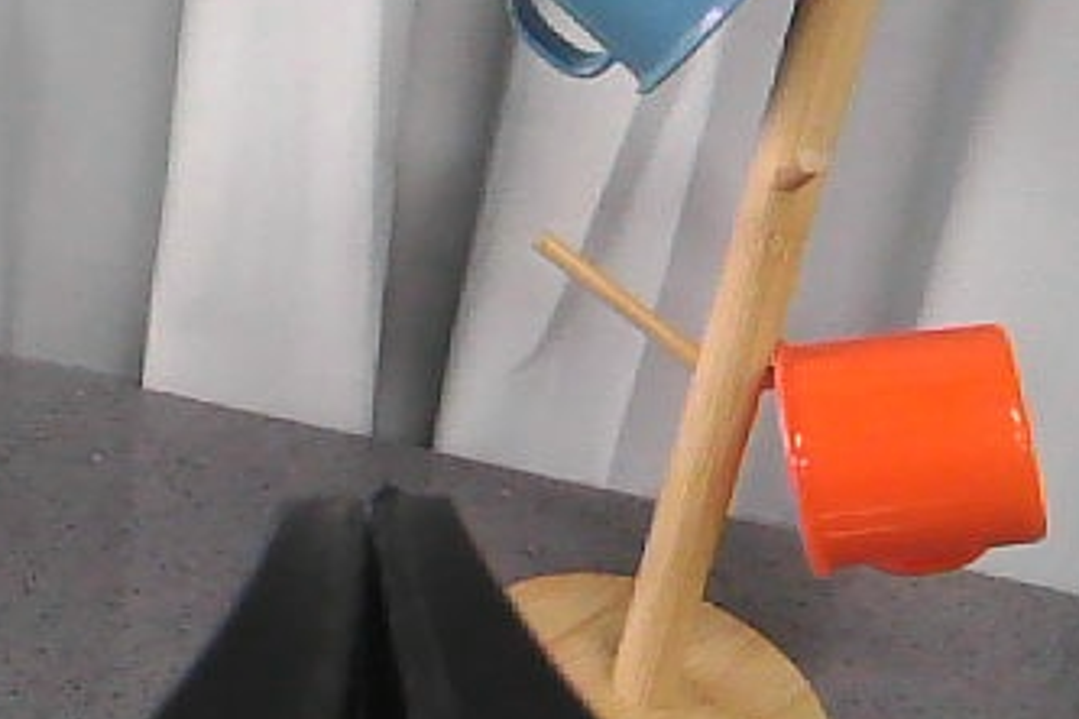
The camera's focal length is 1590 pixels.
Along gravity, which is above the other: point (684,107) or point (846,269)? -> point (684,107)
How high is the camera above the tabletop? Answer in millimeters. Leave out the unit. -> 362
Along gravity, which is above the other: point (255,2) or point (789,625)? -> point (255,2)
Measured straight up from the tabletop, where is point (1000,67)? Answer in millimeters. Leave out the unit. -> 214
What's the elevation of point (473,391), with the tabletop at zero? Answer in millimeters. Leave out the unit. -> 29
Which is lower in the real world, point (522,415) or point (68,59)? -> point (522,415)
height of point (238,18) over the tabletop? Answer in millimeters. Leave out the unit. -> 176
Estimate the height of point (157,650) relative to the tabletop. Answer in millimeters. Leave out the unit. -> 0
